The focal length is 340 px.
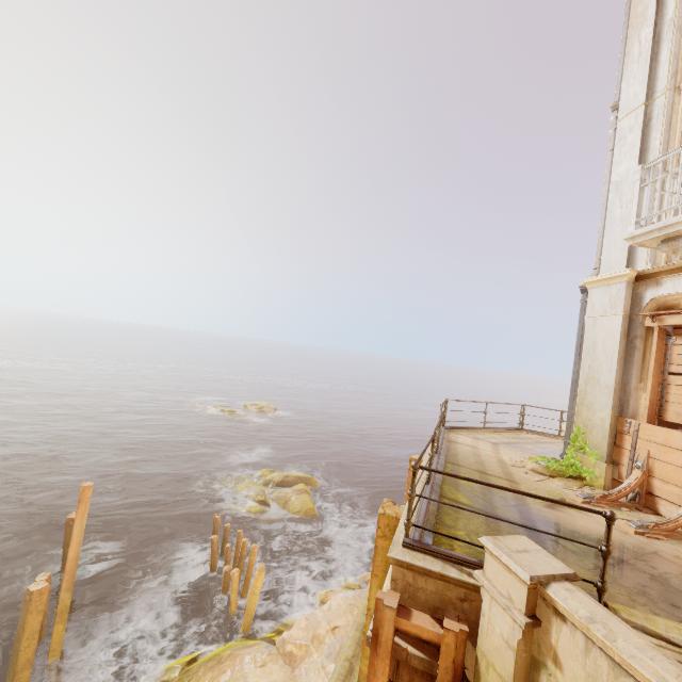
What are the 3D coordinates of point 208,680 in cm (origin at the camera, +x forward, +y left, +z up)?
(970, 377, -965)

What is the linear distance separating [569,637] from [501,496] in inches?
154

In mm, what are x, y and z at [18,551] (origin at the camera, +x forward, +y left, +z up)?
(15680, 14822, -9677)

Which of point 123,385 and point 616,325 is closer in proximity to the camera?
point 616,325

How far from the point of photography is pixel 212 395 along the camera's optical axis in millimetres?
58562

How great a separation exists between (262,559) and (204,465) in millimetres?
13355

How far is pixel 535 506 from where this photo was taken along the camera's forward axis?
235 inches

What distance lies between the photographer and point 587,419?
7.88 metres

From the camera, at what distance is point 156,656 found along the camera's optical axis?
11.6 meters

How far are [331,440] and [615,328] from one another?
35914 mm

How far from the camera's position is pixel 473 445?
32.2 feet

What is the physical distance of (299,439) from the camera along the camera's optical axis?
39.3 meters

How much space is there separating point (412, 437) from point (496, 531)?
4437 cm

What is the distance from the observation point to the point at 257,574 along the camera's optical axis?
11633mm

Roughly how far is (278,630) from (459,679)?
11.3 meters

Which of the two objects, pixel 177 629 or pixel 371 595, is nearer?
pixel 371 595

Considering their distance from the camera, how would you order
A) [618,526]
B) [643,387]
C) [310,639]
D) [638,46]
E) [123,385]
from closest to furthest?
1. [618,526]
2. [643,387]
3. [638,46]
4. [310,639]
5. [123,385]

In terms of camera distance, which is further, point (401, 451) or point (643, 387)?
point (401, 451)

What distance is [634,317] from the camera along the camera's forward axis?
7.32 meters

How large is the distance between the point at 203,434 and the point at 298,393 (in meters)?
37.1

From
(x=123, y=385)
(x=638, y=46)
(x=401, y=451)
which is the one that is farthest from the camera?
(x=123, y=385)

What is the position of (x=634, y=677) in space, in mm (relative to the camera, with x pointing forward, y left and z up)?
(2184, -1880, -2153)

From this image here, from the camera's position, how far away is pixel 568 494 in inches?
267
